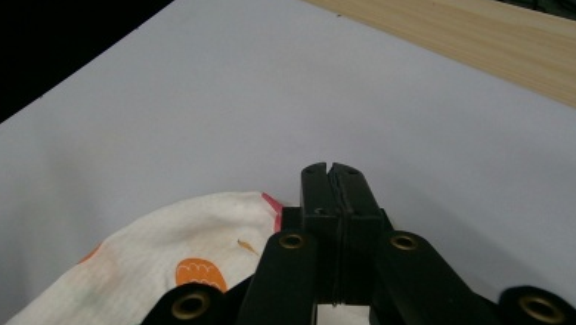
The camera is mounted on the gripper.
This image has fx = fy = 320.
camera to the spot at pixel (522, 58) distance pls
The camera is separated from the spot at pixel (522, 58) by 23.1 cm.

Which of the spot at pixel (64, 158) and the spot at pixel (282, 266) is the camera farther from?
Of the spot at pixel (64, 158) and the spot at pixel (282, 266), the one sitting further away is the spot at pixel (64, 158).

Which is the closer of the two, the spot at pixel (414, 39) or the spot at pixel (231, 33)?
Between the spot at pixel (414, 39) and the spot at pixel (231, 33), the lens is nearest to the spot at pixel (414, 39).

